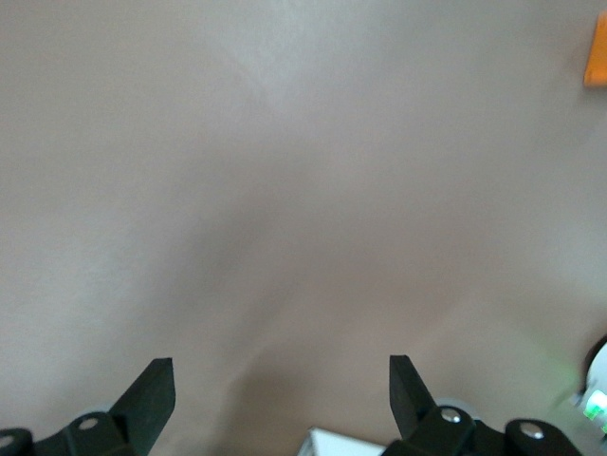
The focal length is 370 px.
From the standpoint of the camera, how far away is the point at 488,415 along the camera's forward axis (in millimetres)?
586

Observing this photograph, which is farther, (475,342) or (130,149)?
(475,342)

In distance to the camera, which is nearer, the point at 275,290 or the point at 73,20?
the point at 73,20

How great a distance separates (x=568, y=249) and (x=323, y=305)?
0.355m

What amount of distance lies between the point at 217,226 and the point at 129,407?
0.337m

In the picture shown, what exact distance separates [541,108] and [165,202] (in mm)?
468

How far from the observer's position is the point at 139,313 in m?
0.462

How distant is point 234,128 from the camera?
0.412 metres

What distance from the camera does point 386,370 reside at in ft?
1.750

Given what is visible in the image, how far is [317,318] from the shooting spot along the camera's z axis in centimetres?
49.5

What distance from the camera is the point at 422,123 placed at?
435 millimetres

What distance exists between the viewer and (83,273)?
0.438 m

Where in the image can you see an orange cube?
(597, 48)

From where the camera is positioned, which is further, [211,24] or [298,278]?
[298,278]

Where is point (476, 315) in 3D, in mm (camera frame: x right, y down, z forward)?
(246, 124, 526)

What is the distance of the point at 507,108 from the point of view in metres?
0.442

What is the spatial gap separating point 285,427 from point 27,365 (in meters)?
0.356

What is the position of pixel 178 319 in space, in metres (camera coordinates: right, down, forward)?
(-0.163, 0.116, 0.471)
